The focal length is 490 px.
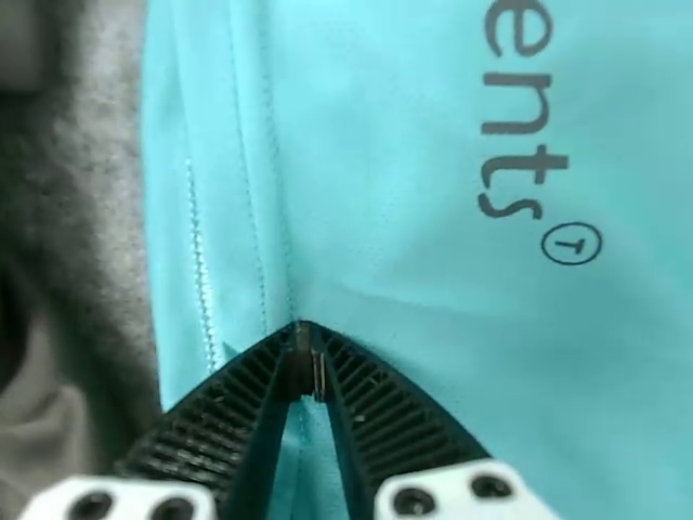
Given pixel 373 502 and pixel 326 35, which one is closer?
pixel 373 502

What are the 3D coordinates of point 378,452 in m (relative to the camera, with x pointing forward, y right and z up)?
(0.083, 0.007, -0.033)

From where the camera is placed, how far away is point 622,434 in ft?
0.396

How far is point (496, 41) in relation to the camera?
0.102m

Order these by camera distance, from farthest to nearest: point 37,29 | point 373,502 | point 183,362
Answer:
point 183,362, point 37,29, point 373,502

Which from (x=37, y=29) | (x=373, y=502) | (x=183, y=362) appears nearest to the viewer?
(x=373, y=502)

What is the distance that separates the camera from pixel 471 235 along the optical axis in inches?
4.39

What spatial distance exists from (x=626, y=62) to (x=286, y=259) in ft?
0.274

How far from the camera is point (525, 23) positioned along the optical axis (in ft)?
0.332

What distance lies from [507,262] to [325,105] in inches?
2.13

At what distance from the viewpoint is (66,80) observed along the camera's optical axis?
106 millimetres

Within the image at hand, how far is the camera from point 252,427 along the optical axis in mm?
88

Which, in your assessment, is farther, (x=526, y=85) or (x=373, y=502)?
(x=526, y=85)

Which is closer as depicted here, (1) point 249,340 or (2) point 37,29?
(2) point 37,29

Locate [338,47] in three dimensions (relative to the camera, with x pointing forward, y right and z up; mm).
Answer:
(102, 1, 43)

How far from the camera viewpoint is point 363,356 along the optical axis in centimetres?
10.5

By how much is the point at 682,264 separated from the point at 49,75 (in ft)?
0.470

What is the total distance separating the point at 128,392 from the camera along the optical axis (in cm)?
12.4

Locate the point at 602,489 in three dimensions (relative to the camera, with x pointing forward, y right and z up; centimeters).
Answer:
(12.2, 6.6, -5.8)

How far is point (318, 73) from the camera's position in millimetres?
103

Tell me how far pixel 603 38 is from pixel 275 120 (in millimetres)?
70

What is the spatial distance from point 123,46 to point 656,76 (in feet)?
0.368

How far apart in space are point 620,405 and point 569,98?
0.243ft
